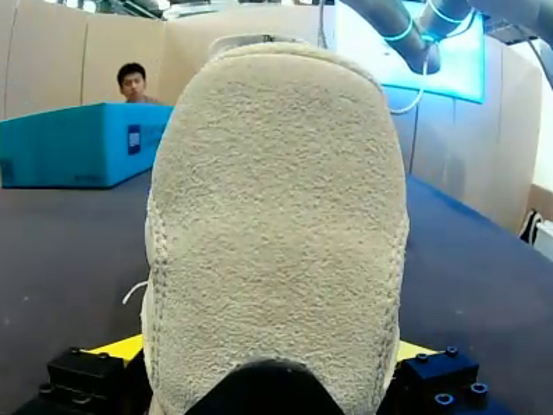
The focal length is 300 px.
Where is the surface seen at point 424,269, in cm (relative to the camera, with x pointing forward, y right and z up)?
(23.5, 13.2, -5.3)

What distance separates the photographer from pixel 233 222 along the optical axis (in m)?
0.061

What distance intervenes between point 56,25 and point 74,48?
28.0cm

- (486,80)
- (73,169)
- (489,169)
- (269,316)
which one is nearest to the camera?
(269,316)

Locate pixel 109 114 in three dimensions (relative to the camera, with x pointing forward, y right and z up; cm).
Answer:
(39.6, -26.2, 15.1)

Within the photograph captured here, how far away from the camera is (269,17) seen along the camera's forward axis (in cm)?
210.5

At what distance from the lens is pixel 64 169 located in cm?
40.7

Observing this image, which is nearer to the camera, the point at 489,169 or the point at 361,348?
the point at 361,348

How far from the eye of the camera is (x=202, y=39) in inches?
89.20

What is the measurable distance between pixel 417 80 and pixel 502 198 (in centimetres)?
147.5

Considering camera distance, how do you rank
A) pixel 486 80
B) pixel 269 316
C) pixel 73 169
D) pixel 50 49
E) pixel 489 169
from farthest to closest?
pixel 489 169 > pixel 486 80 > pixel 50 49 > pixel 73 169 > pixel 269 316

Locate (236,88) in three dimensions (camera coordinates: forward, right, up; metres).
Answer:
(0.063, -0.009, 0.027)

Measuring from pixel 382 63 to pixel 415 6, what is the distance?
50.8 cm

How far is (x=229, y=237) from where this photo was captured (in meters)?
0.061

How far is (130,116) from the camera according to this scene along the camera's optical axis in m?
0.472

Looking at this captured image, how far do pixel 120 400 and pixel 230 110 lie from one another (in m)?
0.078

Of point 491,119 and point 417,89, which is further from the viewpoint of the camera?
point 491,119

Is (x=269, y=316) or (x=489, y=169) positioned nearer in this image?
(x=269, y=316)

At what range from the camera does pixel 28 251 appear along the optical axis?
0.203 metres

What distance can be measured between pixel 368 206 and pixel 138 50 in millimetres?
2863

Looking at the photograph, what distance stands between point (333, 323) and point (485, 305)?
0.199 metres

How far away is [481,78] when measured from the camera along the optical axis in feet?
4.814

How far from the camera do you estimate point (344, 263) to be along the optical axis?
2.42 inches
